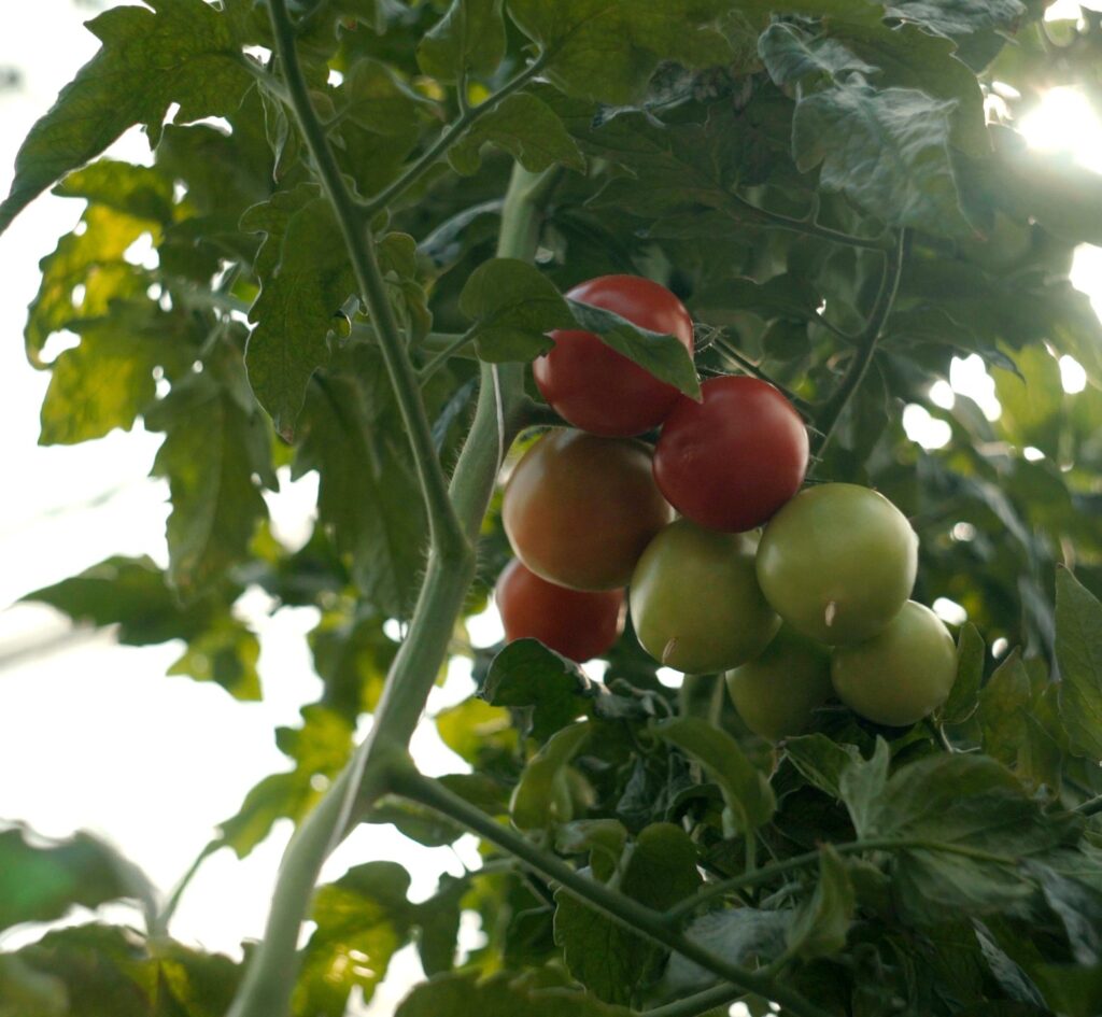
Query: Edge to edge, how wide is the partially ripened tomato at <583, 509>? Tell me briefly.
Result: Something like 6.8 cm.
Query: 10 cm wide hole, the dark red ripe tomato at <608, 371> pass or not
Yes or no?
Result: yes
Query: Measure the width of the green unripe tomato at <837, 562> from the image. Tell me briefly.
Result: Around 5.9 cm across.
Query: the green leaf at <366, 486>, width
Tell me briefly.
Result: Around 4.9 cm, I'd say.
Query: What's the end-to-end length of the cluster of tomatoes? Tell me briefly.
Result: 19.9 cm, roughly.
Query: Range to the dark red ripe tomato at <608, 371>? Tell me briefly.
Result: About 72.0 cm from the camera.
